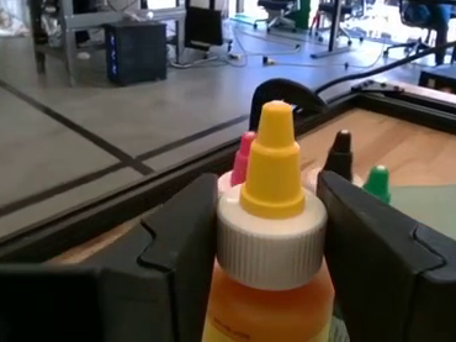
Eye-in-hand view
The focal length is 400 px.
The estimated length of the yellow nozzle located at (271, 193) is 2.6 cm.
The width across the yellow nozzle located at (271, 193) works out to 1.1 cm.
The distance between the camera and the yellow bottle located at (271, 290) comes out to 8.7 cm.
